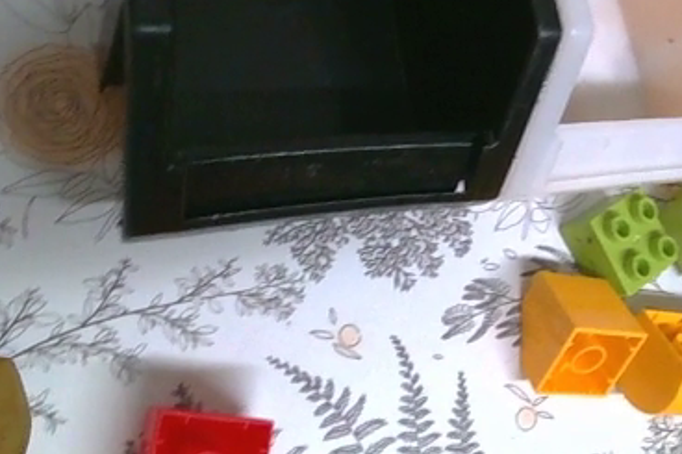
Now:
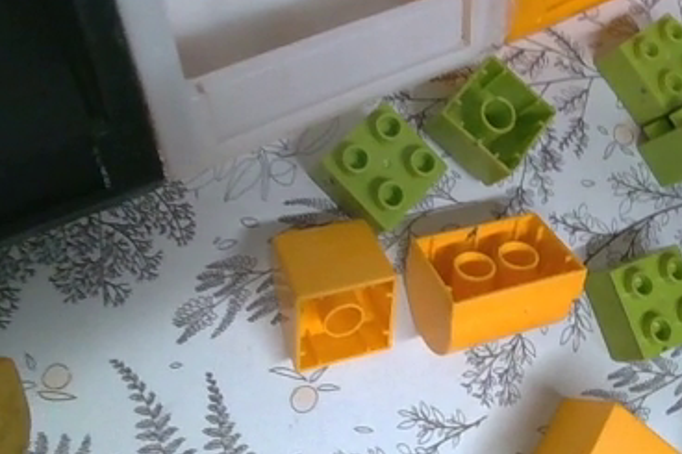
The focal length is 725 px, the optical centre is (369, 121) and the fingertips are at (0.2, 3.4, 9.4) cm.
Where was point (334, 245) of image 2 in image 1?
[595, 294]
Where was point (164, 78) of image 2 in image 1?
[547, 119]
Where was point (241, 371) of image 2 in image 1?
[484, 379]
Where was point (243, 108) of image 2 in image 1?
[574, 160]
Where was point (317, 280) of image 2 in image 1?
[592, 319]
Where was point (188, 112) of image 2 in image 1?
[544, 150]
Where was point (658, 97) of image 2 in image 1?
out of view
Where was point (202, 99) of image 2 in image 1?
[557, 143]
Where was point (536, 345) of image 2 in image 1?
out of view
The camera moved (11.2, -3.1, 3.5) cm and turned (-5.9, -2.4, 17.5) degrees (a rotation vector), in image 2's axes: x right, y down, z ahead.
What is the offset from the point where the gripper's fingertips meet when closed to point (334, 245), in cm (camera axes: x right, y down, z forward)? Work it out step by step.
Same point in image 1: (595, 294)
Lens distortion: small
Corrected for the turn = (595, 294) rotated by (5.9, 2.4, -17.5) degrees = (656, 140)
Shift in x = 656 - 334 = 322 px
Pixels from centre = 656 - 369 = 287 px
Depth = (focal length * move right - pixels from centre * move ahead) / shift = (725 * 11.2 - 287 * 3.5) / 322 = (8120 - 1004.5) / 322 = 7115.5 / 322 = 22.1 cm
Right of the camera = (x - centre x) * depth / focal length = (334 - 369) * 22.1 / 725 = -1.1 cm
Down from the camera = (y - centre y) * depth / focal length = (245 - 121) * 22.1 / 725 = 3.8 cm
From the fingertips = (right, down, depth) - fingertips = (-1.1, 3.8, 22.1) - (0.2, 3.4, 9.4) = (-1.3, 0.4, 12.7) cm
Between the fingers? no
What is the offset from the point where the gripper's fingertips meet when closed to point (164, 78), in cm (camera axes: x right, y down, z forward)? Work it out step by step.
Same point in image 1: (547, 119)
Lens distortion: small
Corrected for the turn = (547, 119) rotated by (5.9, 2.4, -17.5) degrees = (560, -15)
Shift in x = 560 - 164 = 396 px
Pixels from centre = 560 - 369 = 191 px
Depth = (focal length * move right - pixels from centre * move ahead) / shift = (725 * 11.2 - 191 * 3.5) / 396 = (8120 - 668.5) / 396 = 7451.5 / 396 = 18.8 cm
Right of the camera = (x - centre x) * depth / focal length = (164 - 369) * 18.8 / 725 = -5.3 cm
Down from the camera = (y - centre y) * depth / focal length = (78 - 121) * 18.8 / 725 = -1.1 cm
From the fingertips = (right, down, depth) - fingertips = (-5.3, -1.1, 18.8) - (0.2, 3.4, 9.4) = (-5.5, -4.5, 9.4) cm
Between the fingers? no
